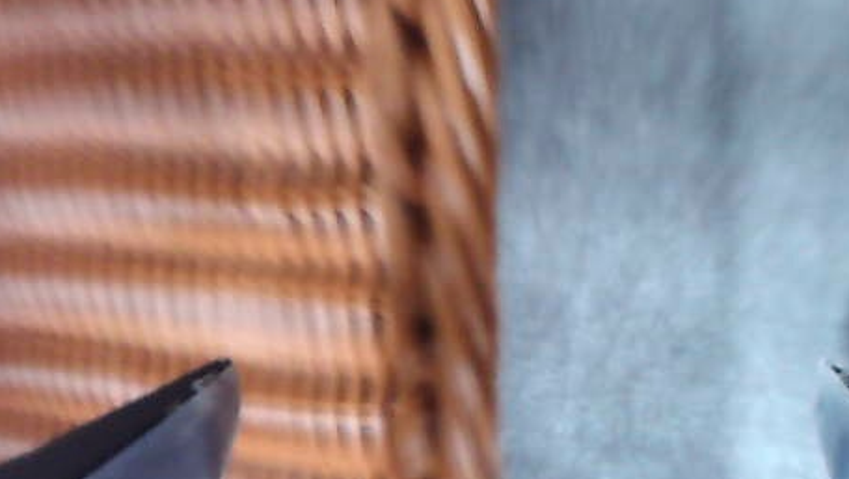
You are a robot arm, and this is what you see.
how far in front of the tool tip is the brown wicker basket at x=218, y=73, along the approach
50 mm in the pointing direction.
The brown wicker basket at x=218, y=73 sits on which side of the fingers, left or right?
Confirmed: left.
